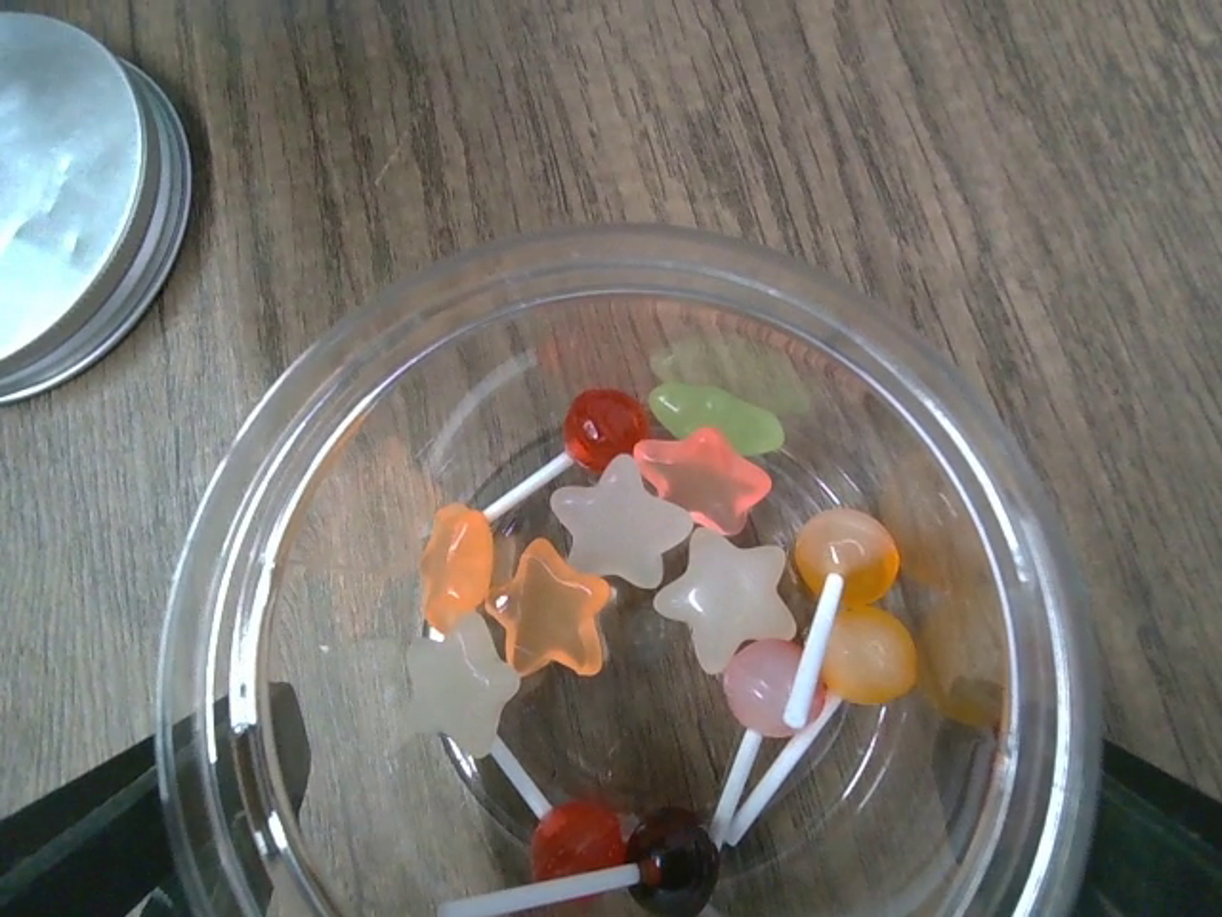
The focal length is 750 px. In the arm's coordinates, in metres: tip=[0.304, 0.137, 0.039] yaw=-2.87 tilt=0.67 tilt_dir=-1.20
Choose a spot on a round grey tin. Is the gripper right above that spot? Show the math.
Round grey tin: at (96, 161)
Where the gripper would land: (631, 706)
Gap right in the image: about -0.105 m
Gap up in the image: about 0.102 m
Image right, in the arm's axes = (cos(yaw), sin(yaw)) = (cos(-2.87), sin(-2.87)) = (-0.963, -0.268)
Image up, in the arm's axes = (-sin(yaw), cos(yaw)) = (0.268, -0.963)
Move = gap right * image right + gap up * image up = -0.105 * (-0.963, -0.268) + 0.102 * (0.268, -0.963) = (0.128, -0.070) m
Goal = tip + move = (0.304, 0.137) + (0.128, -0.070) = (0.432, 0.067) m
Length of the move = sqrt(0.128^2 + (-0.070)^2) = 0.146 m
Lined up (within 0.02 m)? 0.146 >= 0.02, so no
